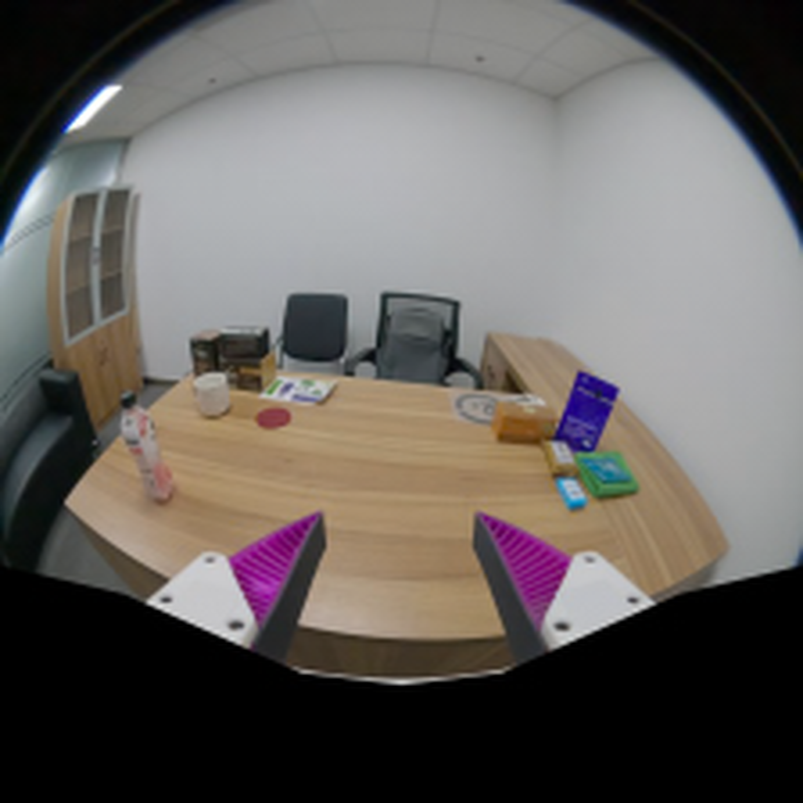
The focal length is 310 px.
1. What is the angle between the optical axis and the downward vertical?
About 61 degrees
